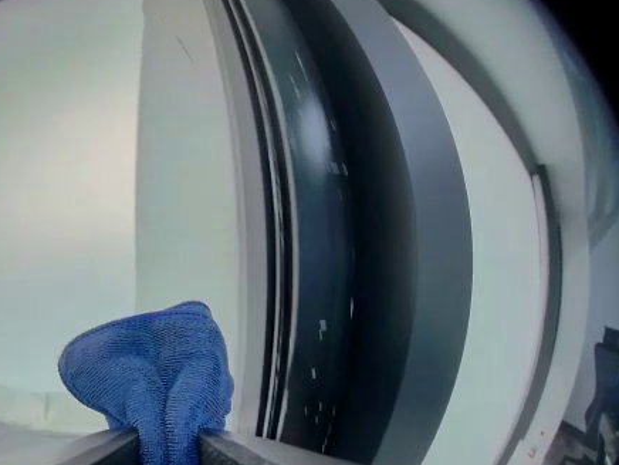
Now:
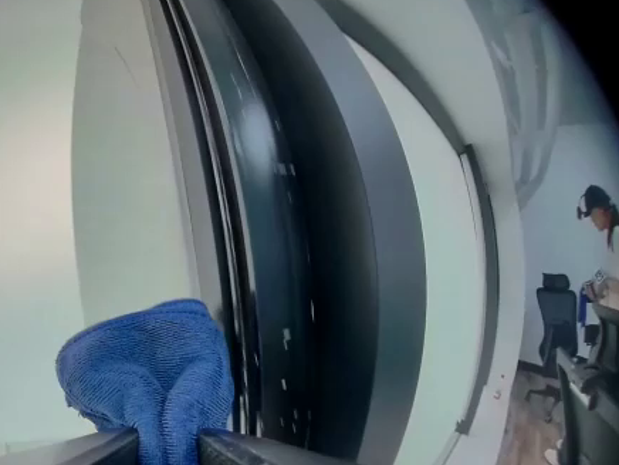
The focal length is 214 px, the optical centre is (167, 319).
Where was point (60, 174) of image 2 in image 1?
[126, 160]
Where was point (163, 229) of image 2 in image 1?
[217, 219]
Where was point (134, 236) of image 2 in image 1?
[189, 223]
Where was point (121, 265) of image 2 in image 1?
[175, 248]
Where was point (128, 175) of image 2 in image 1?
[188, 166]
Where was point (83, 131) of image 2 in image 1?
[148, 122]
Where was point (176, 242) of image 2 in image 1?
[228, 232]
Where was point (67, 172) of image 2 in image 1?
[132, 159]
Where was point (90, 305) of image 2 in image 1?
[143, 280]
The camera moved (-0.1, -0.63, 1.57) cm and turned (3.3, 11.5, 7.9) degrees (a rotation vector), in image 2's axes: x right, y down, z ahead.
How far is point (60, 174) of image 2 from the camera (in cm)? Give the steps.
Same point in image 1: (126, 160)
Lens distortion: too large to triangulate
Depth by eye ~ 14.2 cm
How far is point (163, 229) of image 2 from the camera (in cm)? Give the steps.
Same point in image 1: (217, 219)
Lens distortion: too large to triangulate
Depth by eye ~ 16.0 cm
